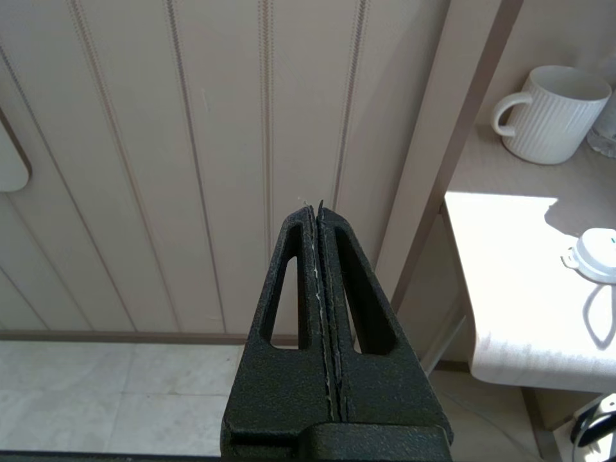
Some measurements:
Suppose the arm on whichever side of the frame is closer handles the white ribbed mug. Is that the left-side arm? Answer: no
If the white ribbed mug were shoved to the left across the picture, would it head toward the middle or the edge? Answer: the middle
